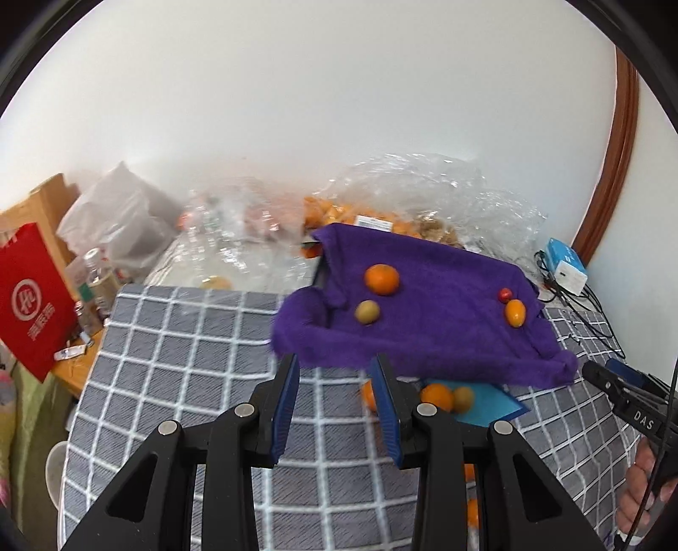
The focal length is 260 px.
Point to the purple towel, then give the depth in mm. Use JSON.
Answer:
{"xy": [445, 326], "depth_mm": 289}

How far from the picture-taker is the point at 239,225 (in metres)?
0.321

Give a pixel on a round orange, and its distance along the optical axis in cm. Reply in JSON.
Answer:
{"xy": [382, 279], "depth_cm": 30.2}

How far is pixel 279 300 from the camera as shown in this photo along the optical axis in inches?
11.38

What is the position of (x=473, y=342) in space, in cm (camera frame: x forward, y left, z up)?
(27.6, -16.4, -5.7)

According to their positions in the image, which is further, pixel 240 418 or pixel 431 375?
pixel 431 375

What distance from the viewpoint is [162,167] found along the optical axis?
41.6 centimetres

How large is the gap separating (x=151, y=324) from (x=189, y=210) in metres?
0.170

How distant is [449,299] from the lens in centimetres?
32.7

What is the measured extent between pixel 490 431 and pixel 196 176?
578 mm

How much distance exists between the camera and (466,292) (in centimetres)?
33.9

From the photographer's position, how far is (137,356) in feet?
0.683

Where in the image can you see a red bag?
(32,297)

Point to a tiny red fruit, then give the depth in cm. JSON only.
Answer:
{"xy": [504, 293], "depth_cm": 32.9}

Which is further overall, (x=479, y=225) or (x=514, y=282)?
(x=479, y=225)

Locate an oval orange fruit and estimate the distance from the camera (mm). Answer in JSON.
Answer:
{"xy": [515, 313], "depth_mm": 294}

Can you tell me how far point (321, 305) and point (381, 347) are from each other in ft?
0.245

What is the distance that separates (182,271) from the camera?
0.919ft

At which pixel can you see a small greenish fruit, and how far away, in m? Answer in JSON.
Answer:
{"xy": [367, 312], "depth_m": 0.270}

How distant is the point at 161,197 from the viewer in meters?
0.461

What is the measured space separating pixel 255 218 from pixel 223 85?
29.0cm

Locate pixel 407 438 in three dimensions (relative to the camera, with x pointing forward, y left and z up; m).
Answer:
(0.069, -0.022, -0.044)

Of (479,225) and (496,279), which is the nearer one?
(496,279)
